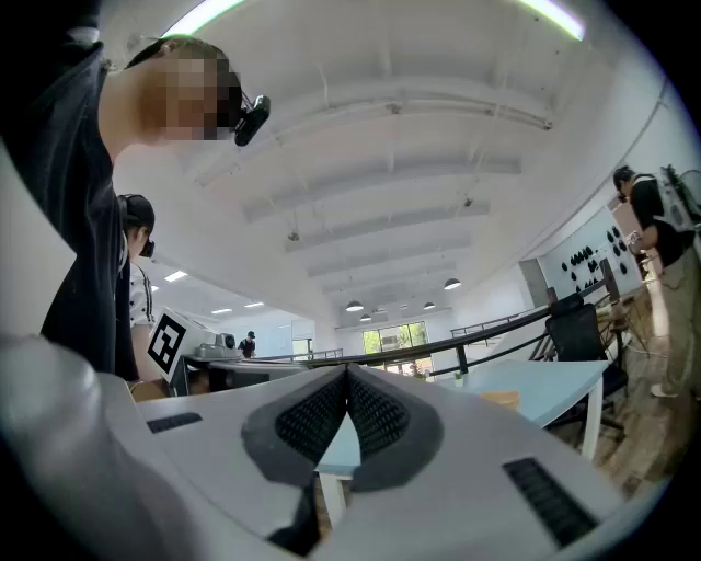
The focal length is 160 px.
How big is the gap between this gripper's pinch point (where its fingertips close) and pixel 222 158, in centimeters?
282.9

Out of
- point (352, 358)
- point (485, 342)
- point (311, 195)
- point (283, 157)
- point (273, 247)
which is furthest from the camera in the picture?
point (485, 342)

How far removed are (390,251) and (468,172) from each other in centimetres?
285.6

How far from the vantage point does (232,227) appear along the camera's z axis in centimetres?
283.6

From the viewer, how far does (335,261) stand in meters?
4.855

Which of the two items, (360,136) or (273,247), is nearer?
(360,136)

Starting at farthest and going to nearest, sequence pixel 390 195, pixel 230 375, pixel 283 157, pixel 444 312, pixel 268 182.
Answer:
pixel 444 312
pixel 390 195
pixel 268 182
pixel 283 157
pixel 230 375

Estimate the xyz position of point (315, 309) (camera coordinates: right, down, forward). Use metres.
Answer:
(-1.120, 0.854, 5.502)

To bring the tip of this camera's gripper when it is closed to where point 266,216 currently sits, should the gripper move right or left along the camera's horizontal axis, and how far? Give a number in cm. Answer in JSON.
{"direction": "left", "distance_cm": 157.3}

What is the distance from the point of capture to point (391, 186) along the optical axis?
280.7 cm

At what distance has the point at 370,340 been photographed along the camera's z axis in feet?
22.213

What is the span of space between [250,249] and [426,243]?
4.658 metres

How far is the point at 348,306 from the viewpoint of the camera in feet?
15.591

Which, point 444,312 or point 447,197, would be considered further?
point 444,312

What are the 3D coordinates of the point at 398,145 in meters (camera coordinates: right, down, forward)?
(0.748, -2.126, 2.035)

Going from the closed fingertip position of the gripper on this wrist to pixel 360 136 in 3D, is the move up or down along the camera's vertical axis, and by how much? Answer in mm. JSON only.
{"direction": "up", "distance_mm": 2145}

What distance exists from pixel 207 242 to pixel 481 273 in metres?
6.974

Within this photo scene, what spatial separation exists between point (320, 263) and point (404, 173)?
10.638 feet

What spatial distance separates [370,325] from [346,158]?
612.8 centimetres

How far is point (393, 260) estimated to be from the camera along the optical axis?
16.160 feet

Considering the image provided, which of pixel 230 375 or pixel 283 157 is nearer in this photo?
pixel 230 375

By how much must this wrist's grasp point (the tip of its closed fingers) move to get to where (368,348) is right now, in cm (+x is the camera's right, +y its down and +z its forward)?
(82.3, 265.9, 654.9)

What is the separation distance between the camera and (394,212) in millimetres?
3516

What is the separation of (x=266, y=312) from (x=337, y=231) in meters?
4.372

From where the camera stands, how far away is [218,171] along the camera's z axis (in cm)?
171.0

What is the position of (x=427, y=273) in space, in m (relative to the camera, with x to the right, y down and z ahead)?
(2.787, -0.389, 5.539)

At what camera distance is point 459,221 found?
376.1cm
